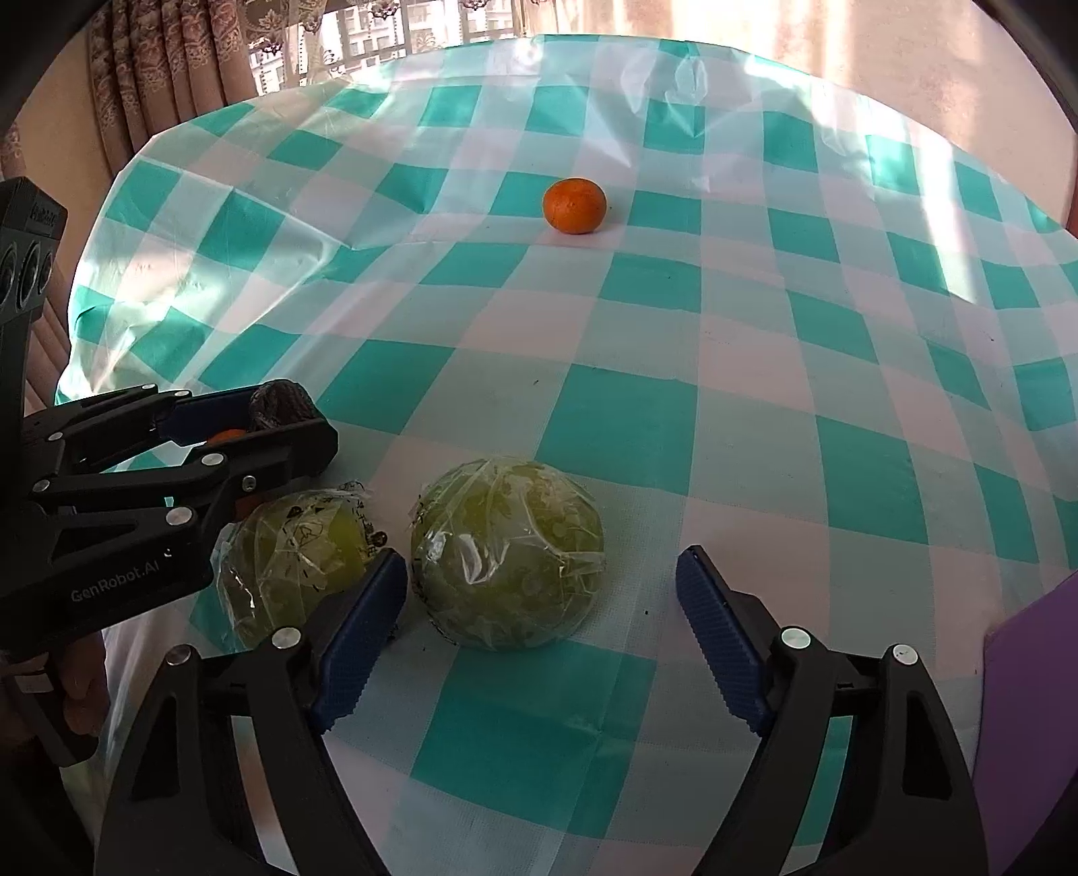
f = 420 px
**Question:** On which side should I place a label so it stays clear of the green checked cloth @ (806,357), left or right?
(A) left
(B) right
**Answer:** A

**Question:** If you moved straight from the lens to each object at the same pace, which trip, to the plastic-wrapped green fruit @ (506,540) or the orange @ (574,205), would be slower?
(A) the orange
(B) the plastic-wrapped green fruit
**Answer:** A

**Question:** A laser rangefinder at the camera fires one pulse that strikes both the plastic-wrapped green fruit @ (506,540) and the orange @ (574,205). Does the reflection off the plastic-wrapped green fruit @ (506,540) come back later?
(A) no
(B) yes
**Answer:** A

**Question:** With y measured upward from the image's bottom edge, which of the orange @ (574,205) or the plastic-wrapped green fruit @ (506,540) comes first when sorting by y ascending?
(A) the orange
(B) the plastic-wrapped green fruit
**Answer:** B

